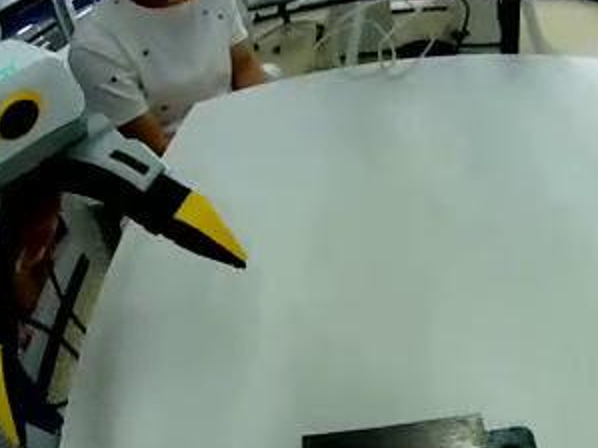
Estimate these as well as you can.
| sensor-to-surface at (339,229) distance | 322 mm |
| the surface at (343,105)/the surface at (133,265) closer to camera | The surface at (133,265) |
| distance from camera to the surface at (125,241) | 400 mm |
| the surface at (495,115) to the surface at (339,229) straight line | 218 mm |
